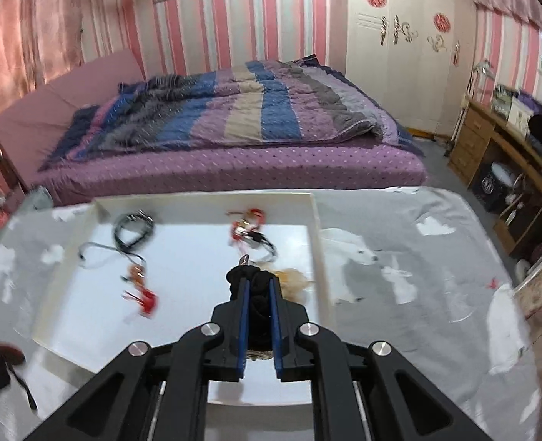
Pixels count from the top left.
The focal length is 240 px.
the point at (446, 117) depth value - 77 inches
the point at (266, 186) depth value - 38 inches
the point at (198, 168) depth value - 36 inches
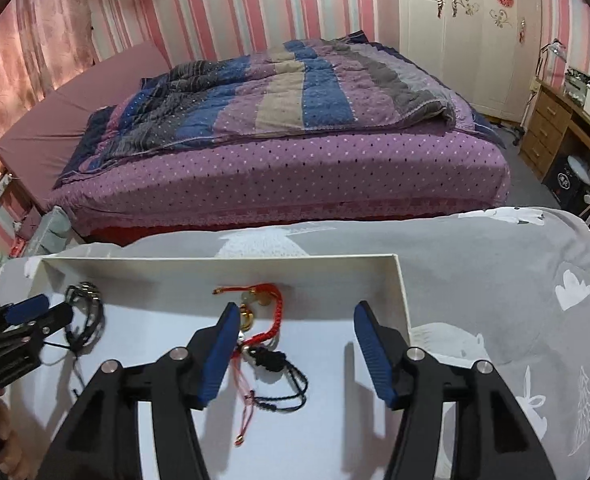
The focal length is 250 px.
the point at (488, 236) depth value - 6 inches
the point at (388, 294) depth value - 5 inches
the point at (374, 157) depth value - 27 inches
